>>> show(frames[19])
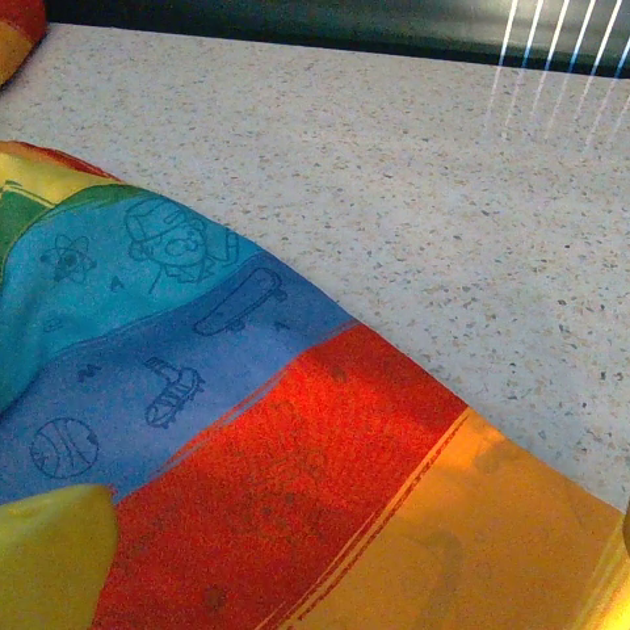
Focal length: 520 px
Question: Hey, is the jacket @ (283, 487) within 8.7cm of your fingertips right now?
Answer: Yes.

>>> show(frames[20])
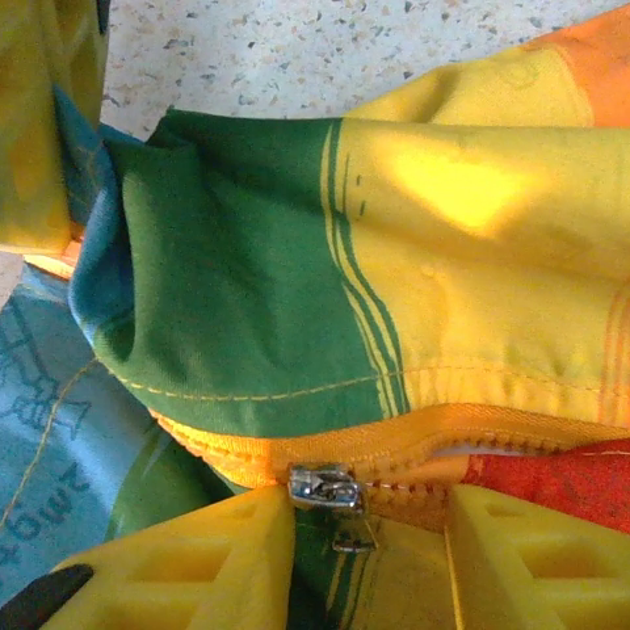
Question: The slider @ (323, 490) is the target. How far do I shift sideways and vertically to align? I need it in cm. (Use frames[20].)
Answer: 0.8cm left; 1.0cm up.

